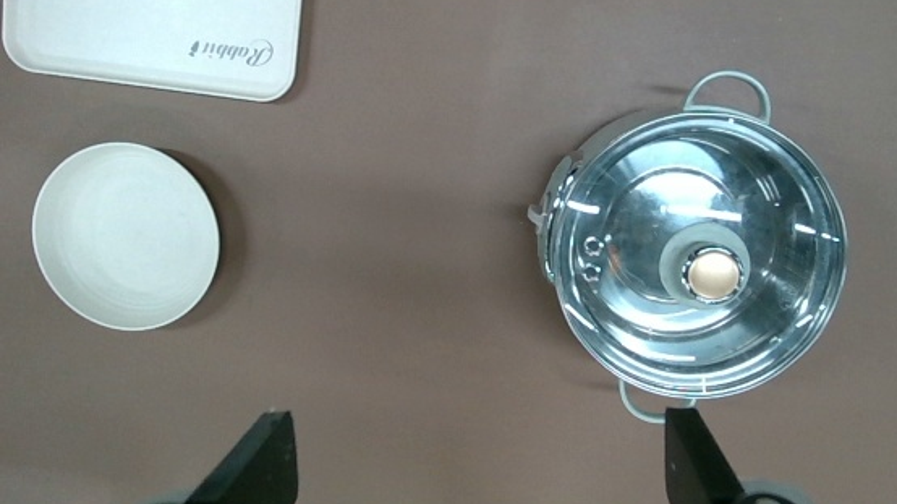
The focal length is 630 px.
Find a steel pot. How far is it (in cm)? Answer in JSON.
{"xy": [692, 229], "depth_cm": 48.0}
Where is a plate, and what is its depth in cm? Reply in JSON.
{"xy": [123, 222], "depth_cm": 66.6}
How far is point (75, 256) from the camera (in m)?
0.67
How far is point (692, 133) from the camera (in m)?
0.53
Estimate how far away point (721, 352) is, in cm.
55.4
